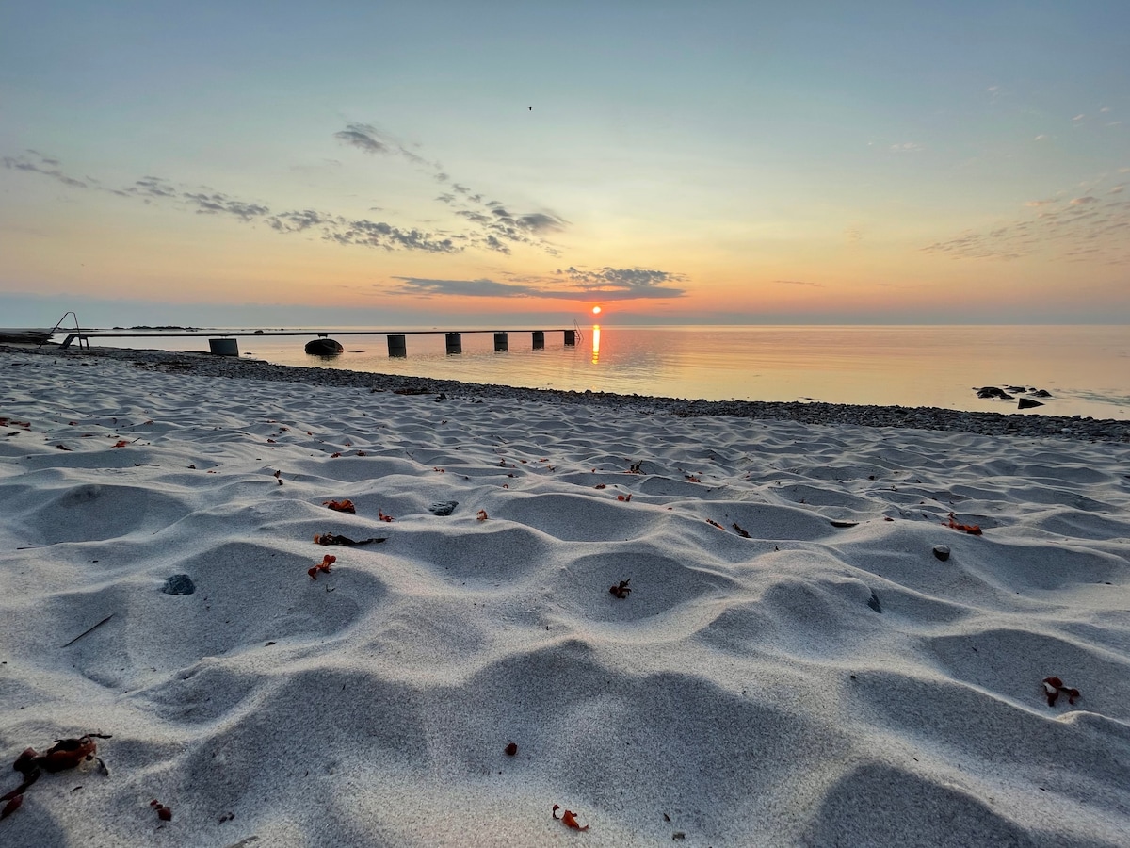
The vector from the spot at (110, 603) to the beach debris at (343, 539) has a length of 35.6 centimeters.
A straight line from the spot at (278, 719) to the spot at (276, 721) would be 0.3 centimeters long.
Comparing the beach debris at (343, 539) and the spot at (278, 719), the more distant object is the beach debris at (343, 539).
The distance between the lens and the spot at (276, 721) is 92.8 centimeters.
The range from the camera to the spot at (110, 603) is 100.9 centimeters.
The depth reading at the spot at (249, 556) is 106.7 centimeters.
